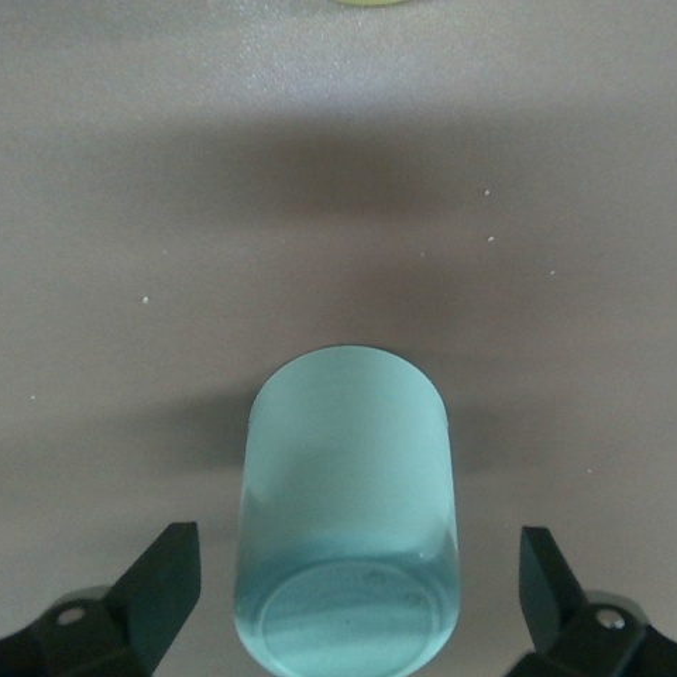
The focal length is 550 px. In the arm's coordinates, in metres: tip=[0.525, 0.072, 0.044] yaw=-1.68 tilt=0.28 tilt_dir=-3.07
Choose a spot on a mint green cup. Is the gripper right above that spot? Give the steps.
Mint green cup: at (349, 581)
Where the gripper would land: (365, 539)
Error right in the picture ≈ -0.002 m
Error up in the picture ≈ 0.021 m (measured in the arm's xy plane; from this camera angle, the point appears below the landing spot)
Picture right, in the arm's axes = (cos(yaw), sin(yaw)) = (cos(-1.68), sin(-1.68)) = (-0.109, -0.994)
Picture up, in the arm's axes = (-sin(yaw), cos(yaw)) = (0.994, -0.109)
Move = error right · picture right + error up · picture up = -0.002 · (-0.109, -0.994) + 0.021 · (0.994, -0.109) = (0.021, 0.000) m
Goal = tip + move = (0.525, 0.072) + (0.021, 0.000) = (0.546, 0.072) m
Distance to move = √(0.021² + 0.000²) = 0.021 m
Lined up (within 0.02 m)? 0.021 ≥ 0.02, so no
